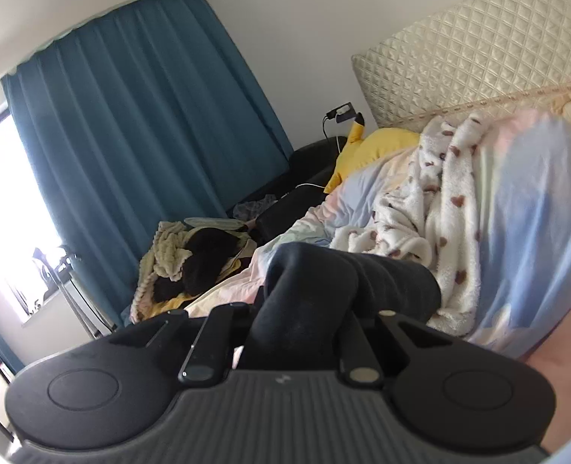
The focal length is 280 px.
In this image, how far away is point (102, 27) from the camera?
125.3cm

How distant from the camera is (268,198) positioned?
175.4 cm

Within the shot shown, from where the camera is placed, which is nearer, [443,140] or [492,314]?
[492,314]

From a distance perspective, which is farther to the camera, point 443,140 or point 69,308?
point 69,308

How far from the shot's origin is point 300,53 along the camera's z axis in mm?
1361

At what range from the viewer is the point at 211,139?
1748 mm

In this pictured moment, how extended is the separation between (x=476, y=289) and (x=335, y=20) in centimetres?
130.5

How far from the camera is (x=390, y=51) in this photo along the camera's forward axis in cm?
88.4

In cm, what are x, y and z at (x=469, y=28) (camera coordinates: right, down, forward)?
(57.7, -62.9, 56.0)

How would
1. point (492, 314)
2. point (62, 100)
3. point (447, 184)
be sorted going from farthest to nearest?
1. point (62, 100)
2. point (447, 184)
3. point (492, 314)

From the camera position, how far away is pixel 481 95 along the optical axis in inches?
26.52

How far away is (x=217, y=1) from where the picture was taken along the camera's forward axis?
1.51m

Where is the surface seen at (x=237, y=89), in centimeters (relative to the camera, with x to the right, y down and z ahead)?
(-33.8, -100.8, 179.6)

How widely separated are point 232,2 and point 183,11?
1.357 ft

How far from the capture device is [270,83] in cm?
175.3

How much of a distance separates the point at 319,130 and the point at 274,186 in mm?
488

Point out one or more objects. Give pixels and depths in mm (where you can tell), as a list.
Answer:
- spotted blanket [438,216]: 385 mm
- bed [533,227]

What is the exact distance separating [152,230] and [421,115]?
1573mm
